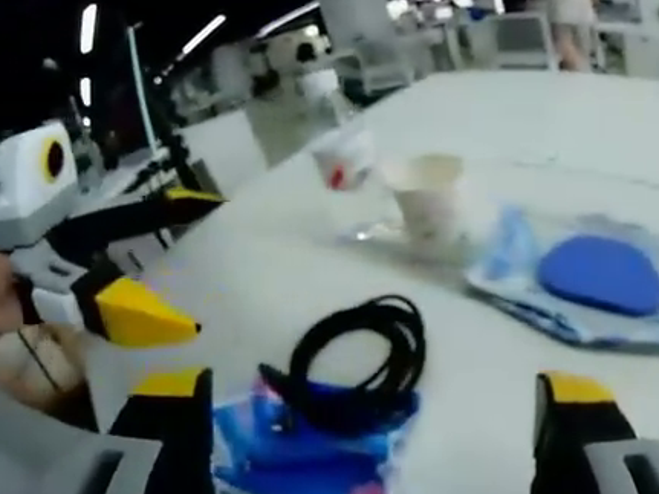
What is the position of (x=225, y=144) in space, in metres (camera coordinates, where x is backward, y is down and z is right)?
(-1.860, -0.618, -0.652)

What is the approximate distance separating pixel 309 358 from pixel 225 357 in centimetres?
9.3

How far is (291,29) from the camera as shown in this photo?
448.2cm

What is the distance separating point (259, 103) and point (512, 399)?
17.777 ft

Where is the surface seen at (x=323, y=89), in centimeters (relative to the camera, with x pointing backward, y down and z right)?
(-26.9, -14.2, -0.8)

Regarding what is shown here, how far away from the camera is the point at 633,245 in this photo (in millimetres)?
179

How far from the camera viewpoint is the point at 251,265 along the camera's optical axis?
392 mm

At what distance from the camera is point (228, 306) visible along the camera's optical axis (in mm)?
343

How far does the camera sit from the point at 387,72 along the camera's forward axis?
257.4 cm

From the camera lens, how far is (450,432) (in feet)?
0.535

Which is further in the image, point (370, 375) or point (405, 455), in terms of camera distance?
point (370, 375)

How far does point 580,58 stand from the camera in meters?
1.490

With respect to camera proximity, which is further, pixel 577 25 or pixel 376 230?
pixel 577 25

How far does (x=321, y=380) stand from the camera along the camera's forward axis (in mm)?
229

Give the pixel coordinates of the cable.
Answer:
[361,358]

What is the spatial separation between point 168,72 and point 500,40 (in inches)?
195.27

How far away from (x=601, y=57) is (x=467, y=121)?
248.3 cm

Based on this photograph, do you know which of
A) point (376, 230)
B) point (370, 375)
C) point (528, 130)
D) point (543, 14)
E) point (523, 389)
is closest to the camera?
point (523, 389)
